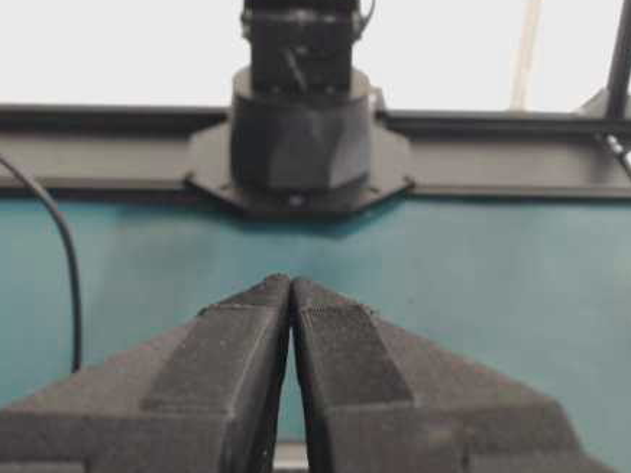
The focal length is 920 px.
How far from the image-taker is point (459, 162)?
0.92m

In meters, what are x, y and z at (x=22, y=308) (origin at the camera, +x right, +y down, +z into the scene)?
(-0.215, 0.053, 0.675)

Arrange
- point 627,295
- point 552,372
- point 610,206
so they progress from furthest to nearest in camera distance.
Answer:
point 610,206
point 627,295
point 552,372

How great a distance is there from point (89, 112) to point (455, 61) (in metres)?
0.72

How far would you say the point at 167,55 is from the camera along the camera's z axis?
145.8cm

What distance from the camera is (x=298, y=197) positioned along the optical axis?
31.22 inches

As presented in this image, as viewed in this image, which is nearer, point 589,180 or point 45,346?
point 45,346

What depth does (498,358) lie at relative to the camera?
0.63m

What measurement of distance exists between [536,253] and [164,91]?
34.47 inches

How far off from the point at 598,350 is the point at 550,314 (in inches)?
1.99

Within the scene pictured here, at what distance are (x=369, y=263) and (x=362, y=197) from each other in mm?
82

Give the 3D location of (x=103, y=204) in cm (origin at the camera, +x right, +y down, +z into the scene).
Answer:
(-18.9, -2.8, 82.4)

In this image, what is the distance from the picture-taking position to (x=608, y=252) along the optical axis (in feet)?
2.51

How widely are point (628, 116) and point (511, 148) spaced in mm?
159

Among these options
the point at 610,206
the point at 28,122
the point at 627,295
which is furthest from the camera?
the point at 28,122

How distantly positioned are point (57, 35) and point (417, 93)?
58.2cm

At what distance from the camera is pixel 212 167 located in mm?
846

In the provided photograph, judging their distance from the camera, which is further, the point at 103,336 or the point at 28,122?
the point at 28,122

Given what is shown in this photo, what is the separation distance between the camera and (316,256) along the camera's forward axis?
751 millimetres

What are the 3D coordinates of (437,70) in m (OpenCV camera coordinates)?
(0.200, -0.272, 1.507)

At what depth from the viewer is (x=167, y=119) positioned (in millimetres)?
977

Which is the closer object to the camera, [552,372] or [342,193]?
[552,372]

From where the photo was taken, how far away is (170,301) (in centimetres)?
68.9
